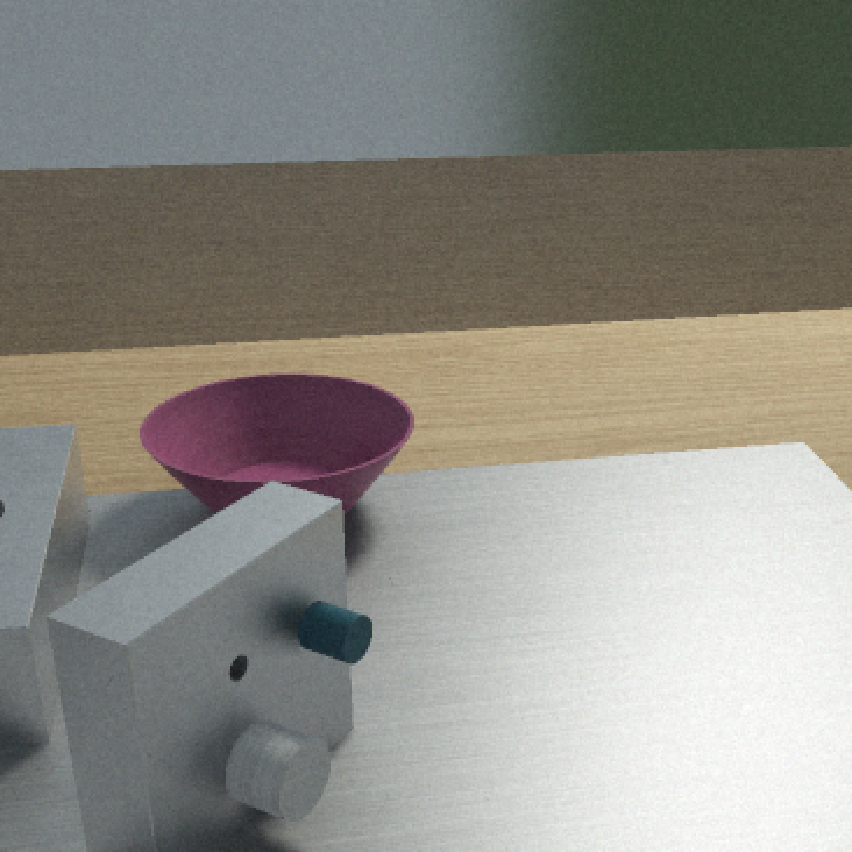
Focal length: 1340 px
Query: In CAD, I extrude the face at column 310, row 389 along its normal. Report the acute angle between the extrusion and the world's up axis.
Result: 56 deg
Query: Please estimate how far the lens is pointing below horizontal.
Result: 24 deg
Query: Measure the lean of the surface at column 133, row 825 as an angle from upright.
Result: 0 deg
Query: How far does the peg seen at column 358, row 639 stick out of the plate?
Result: 16 mm
